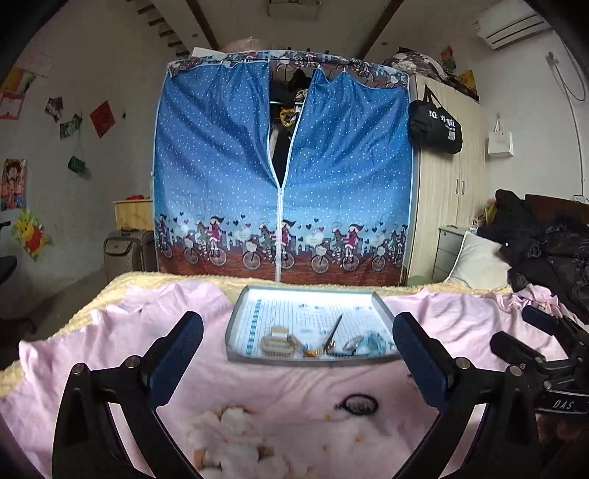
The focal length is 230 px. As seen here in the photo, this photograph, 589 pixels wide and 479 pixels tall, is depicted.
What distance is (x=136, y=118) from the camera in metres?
1.896

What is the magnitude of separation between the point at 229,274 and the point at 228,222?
0.288m

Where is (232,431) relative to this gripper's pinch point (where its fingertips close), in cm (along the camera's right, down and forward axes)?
(-7.6, 18.6, 6.8)

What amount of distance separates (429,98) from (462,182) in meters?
0.620

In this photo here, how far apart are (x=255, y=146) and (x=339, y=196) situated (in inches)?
20.07

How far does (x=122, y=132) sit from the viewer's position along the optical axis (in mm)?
1748

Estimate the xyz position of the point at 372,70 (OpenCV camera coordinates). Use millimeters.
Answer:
(475, -1097, 1016)

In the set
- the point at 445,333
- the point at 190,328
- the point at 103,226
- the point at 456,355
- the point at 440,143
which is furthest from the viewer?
the point at 103,226

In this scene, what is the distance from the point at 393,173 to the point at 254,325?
108.8 centimetres

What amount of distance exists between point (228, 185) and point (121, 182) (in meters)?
1.890

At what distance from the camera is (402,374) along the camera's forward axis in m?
0.324

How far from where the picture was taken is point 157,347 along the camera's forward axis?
7.0 centimetres

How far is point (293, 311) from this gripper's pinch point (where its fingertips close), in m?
0.407

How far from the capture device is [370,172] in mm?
1115

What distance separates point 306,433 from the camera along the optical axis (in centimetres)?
20.5

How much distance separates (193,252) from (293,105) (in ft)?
3.265

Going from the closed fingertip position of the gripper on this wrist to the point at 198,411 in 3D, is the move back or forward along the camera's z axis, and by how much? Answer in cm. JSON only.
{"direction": "forward", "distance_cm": 8.0}

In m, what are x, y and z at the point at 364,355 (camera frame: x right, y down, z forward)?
(0.124, 0.190, 0.359)

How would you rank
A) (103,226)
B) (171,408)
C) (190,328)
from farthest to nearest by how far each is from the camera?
(103,226) → (171,408) → (190,328)

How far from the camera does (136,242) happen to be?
44.08 inches

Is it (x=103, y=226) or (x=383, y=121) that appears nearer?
(x=383, y=121)

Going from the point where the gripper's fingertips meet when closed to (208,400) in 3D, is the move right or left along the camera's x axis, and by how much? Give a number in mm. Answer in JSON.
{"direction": "left", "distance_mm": 119}

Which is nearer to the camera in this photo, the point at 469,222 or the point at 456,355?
the point at 456,355

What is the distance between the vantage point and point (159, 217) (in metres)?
1.147

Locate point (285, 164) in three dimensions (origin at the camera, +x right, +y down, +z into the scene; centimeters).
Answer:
(-5.2, -43.8, 112.9)

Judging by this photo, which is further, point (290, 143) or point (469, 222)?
point (469, 222)

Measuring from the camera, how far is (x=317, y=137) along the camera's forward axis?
3.577 feet
